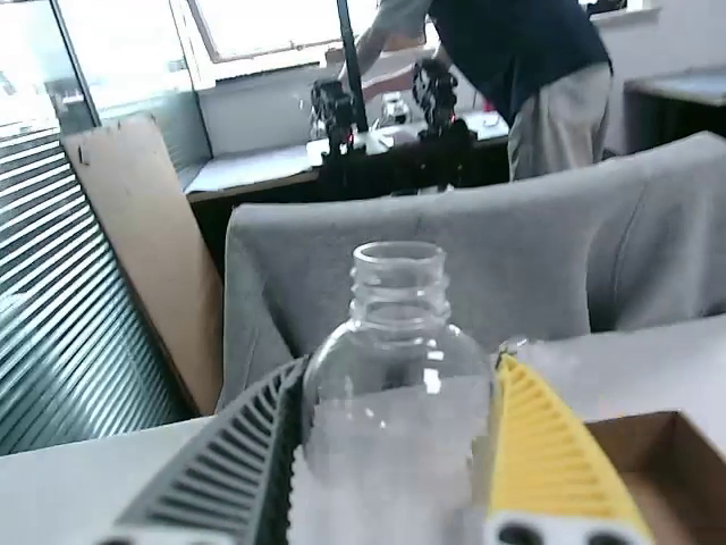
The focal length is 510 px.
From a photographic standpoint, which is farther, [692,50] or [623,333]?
[692,50]

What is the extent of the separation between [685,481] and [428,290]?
1.132ft

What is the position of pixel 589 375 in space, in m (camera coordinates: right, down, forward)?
(0.204, 0.089, 0.466)

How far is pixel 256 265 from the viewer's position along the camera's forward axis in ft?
1.772

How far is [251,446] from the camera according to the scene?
0.091 meters

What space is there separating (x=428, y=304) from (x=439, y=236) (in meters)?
0.411

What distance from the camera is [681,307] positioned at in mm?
546

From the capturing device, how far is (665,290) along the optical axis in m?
0.545

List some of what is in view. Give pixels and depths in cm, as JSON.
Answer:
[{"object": "open bottle", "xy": [394, 283], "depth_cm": 10.4}]

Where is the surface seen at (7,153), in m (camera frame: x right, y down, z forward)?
(-0.544, -0.187, 0.781)

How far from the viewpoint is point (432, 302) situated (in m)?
0.106

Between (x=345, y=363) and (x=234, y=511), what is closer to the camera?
(x=234, y=511)

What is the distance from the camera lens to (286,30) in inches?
91.02

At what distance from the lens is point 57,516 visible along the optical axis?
438 millimetres

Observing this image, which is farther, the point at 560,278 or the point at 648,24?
the point at 648,24

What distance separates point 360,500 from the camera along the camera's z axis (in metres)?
0.102

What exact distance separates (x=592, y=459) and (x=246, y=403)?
0.210 ft

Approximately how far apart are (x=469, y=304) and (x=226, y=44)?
2208mm
